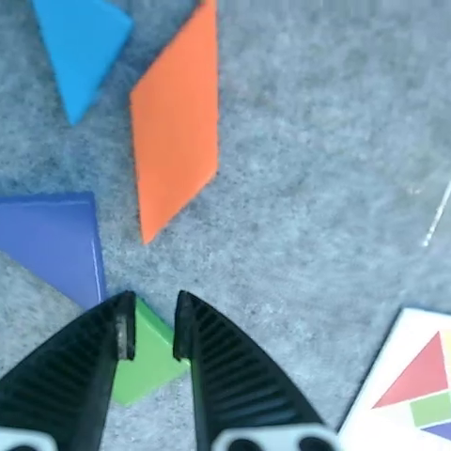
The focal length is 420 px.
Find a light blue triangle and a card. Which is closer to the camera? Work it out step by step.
Light blue triangle: pixel (80, 42), depth ≈ 11.7 cm
Card: pixel (416, 375), depth ≈ 16.9 cm
Comparison: 11.7 < 16.9
Closer: light blue triangle
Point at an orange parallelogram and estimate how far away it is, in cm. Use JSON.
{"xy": [177, 123], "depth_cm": 12.5}
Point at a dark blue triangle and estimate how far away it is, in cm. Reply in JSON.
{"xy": [46, 239], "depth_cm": 13.9}
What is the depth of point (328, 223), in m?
0.145
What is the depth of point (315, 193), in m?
0.141
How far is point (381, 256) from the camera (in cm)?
15.0
